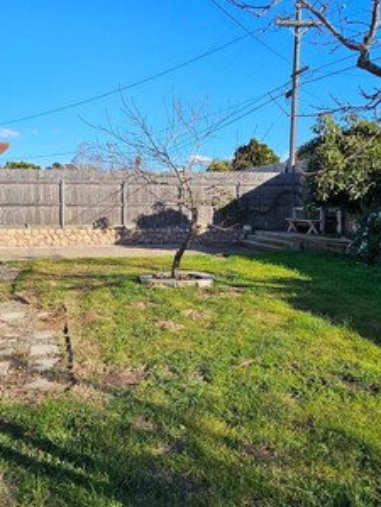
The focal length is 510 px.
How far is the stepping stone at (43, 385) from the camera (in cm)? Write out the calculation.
Edge pixels: (24, 385), (63, 385)
Physical size ≈ 27.0 cm
Apparent size = 63 - 24 = 39 px
Distance from the camera = focal length × physical size / apparent size = 510 × 27.0 / 39 = 353.1 cm
